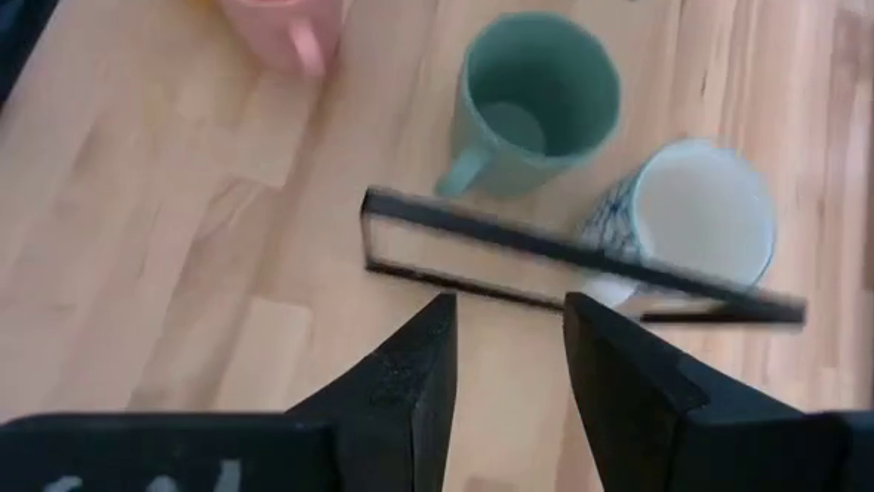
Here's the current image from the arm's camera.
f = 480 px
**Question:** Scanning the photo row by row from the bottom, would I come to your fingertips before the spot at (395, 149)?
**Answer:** yes

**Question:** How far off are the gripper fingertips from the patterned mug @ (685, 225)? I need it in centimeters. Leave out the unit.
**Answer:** 17.6

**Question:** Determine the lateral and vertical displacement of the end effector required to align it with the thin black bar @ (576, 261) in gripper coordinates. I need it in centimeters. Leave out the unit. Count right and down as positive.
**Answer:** [+3.3, +2.6]

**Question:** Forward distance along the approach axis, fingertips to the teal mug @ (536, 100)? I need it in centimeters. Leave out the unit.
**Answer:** 27.8

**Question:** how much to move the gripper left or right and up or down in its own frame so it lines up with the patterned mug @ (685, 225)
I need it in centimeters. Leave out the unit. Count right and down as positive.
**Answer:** [+10.3, +3.1]

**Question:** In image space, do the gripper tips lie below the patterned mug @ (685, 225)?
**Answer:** yes

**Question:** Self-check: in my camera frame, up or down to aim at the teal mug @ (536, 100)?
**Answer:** up

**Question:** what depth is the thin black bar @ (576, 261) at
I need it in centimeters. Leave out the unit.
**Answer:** 19.6

